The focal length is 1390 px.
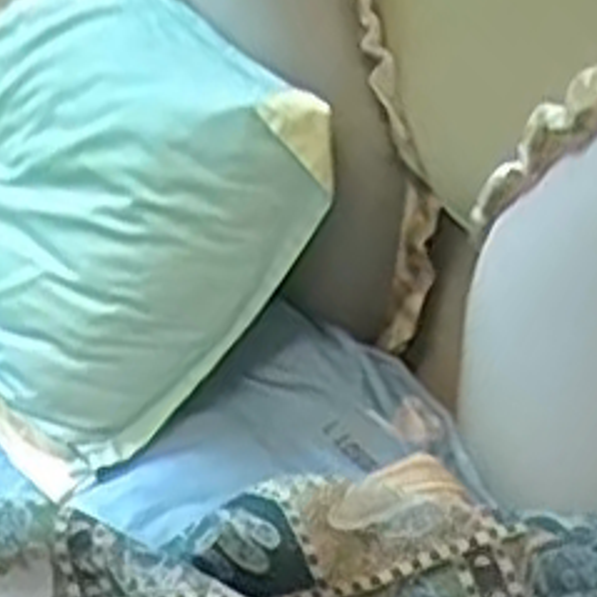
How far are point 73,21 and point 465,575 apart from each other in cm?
62.2

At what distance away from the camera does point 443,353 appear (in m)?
1.29

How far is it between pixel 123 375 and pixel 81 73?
0.847 feet

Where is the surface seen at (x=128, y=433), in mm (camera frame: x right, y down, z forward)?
(-141, 113, 1167)

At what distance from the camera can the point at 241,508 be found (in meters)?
0.93

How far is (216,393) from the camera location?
1204mm

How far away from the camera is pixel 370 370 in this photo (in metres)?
1.20

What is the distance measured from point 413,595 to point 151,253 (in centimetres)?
40.0

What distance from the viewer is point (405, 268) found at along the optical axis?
48.40 inches

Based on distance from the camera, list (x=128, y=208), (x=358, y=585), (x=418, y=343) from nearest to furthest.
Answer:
(x=358, y=585) < (x=128, y=208) < (x=418, y=343)

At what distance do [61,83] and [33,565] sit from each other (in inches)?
18.83

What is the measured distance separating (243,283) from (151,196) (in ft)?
0.33

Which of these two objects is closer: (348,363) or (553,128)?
(553,128)

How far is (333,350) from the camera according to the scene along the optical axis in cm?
121.4

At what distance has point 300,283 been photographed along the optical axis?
126.8 centimetres

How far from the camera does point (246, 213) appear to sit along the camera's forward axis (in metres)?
1.12

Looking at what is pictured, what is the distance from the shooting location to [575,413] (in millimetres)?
949

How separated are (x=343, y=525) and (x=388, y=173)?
0.37 m

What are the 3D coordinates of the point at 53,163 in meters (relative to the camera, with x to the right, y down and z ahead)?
(-0.208, -0.114, 1.212)

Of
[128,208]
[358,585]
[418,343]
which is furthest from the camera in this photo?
[418,343]

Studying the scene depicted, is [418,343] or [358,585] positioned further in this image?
[418,343]

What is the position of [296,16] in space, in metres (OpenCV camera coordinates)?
(-0.001, -0.234, 1.179)
